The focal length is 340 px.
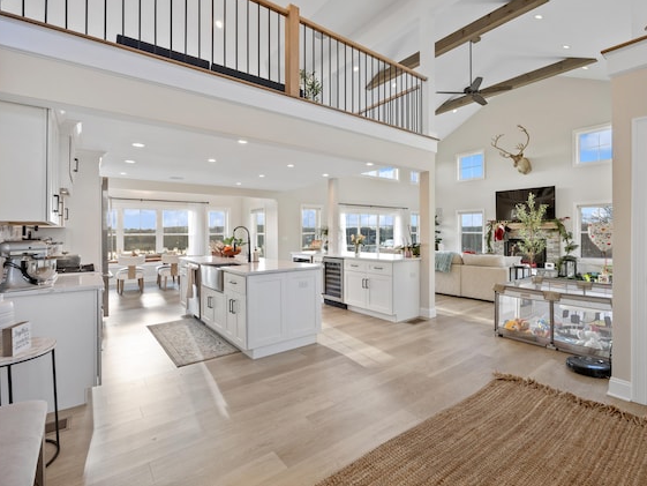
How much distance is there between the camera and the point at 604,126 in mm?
7723

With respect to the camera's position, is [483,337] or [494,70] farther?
[494,70]

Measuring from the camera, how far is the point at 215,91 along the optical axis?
291 centimetres

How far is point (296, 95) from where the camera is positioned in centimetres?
343

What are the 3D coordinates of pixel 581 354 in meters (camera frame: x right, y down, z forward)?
(2.63, 1.14, 3.34)

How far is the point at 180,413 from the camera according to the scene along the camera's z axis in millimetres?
2386

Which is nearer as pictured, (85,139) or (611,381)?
(611,381)

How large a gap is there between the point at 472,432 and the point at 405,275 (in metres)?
2.80

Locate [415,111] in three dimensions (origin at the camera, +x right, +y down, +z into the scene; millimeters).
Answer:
(1461, -2075, 5235)

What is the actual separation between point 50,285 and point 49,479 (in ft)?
4.34

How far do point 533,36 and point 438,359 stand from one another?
6654 millimetres

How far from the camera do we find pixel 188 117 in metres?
2.81

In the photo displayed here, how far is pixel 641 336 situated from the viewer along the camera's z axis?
7.76 ft

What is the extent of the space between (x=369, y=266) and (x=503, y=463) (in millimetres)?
3300

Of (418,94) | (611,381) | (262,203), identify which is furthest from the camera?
(262,203)

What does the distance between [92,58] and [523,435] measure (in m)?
3.80

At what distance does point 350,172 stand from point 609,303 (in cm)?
413

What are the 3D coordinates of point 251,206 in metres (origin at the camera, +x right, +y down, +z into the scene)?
(-2.12, -1.11, 10.09)

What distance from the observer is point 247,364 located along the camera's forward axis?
128 inches

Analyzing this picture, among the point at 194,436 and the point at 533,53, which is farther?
the point at 533,53

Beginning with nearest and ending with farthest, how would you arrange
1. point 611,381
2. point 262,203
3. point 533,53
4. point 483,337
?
point 611,381
point 483,337
point 533,53
point 262,203

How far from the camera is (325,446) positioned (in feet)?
6.51

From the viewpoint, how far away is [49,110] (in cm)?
239
